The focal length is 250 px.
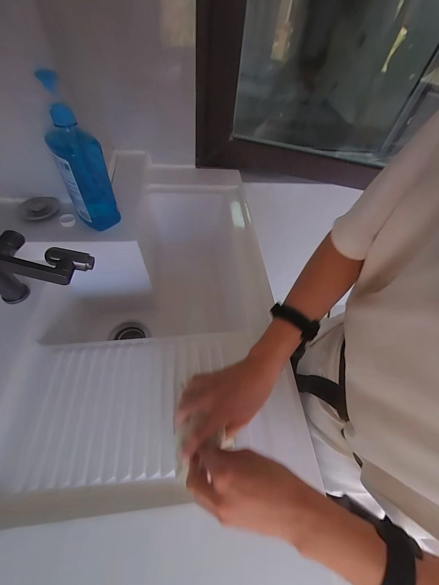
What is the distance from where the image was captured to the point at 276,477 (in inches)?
10.31

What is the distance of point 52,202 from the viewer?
579mm

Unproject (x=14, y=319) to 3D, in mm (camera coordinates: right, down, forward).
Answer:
(-463, 61, 570)

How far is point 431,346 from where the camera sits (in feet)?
0.703

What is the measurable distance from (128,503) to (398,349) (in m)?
0.391

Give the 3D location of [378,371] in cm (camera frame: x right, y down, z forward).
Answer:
(17.0, 8.4, 27.0)

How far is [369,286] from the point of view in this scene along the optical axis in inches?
14.04

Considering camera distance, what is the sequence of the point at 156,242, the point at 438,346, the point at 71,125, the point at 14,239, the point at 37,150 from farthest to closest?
1. the point at 156,242
2. the point at 37,150
3. the point at 14,239
4. the point at 71,125
5. the point at 438,346

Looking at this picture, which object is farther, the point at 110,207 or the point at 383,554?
the point at 110,207

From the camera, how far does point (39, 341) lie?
1.571 ft

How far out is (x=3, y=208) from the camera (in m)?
0.557

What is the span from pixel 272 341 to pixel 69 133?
18.78 inches

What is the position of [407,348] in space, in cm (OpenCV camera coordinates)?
(17.8, 5.3, 23.9)

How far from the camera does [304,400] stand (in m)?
0.448

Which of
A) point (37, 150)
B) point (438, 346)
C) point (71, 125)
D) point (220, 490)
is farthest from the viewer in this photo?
point (37, 150)

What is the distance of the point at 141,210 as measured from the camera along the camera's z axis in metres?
0.735

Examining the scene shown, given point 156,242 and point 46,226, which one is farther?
point 156,242

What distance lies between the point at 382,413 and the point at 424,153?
0.854 feet

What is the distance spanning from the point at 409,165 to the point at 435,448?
26.2 centimetres

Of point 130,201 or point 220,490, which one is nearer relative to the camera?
point 220,490

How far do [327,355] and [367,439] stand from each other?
15.0cm

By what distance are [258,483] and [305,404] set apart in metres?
0.222

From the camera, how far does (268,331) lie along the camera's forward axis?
0.376 meters
